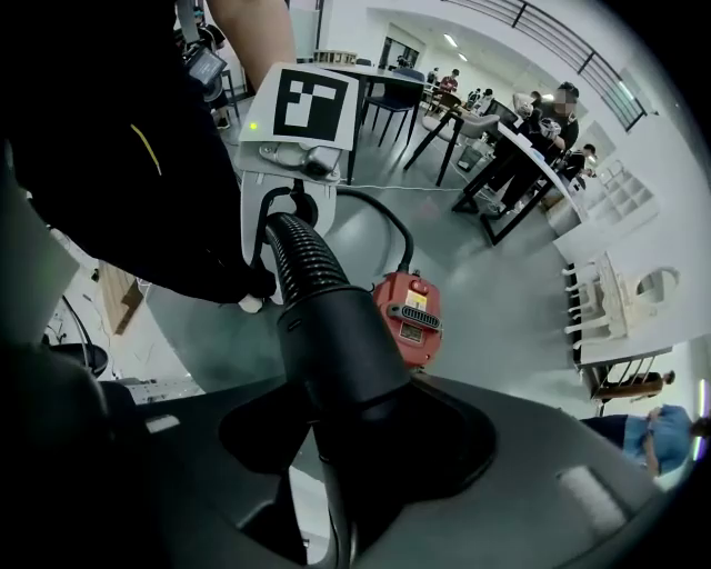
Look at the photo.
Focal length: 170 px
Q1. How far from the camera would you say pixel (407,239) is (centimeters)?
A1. The depth is 77.2 cm.

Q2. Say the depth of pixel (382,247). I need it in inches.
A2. Roughly 39.9 in.

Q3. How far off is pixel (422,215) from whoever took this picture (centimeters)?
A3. About 116.9 cm.

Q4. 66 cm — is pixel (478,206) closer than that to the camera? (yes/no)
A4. no

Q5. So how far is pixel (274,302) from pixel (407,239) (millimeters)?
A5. Approximately 733 mm.

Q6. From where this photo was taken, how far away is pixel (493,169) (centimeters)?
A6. That's 83.0 cm.

